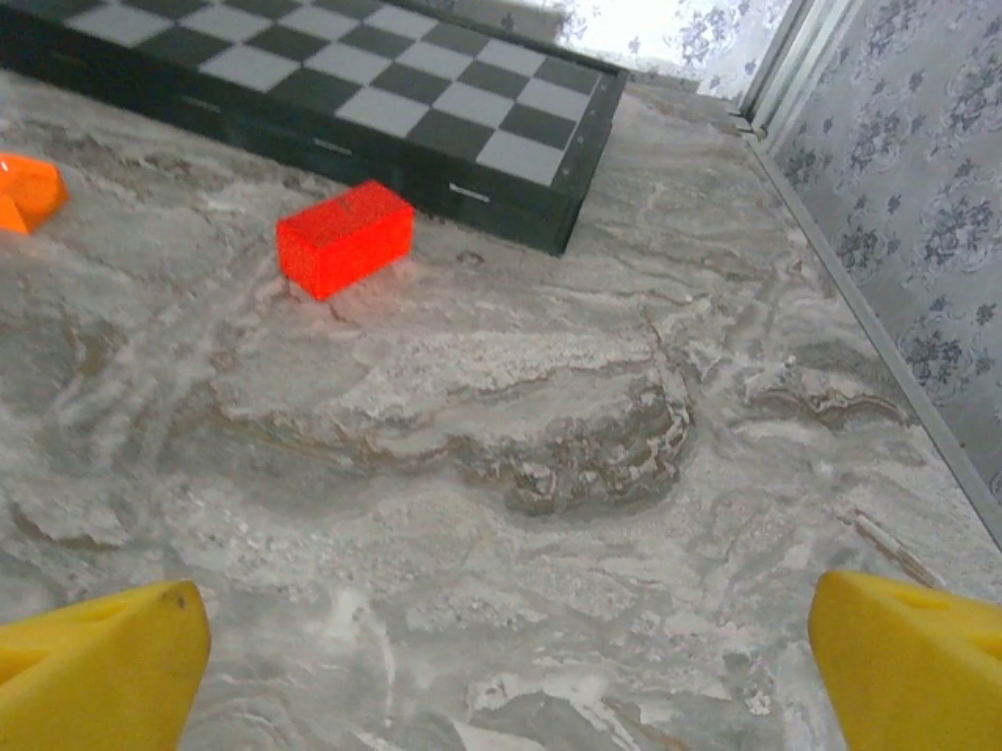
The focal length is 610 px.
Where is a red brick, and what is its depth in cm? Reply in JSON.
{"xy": [345, 238], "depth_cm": 27.7}
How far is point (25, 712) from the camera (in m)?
0.062
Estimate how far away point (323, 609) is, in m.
0.200
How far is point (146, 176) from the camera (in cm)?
32.3
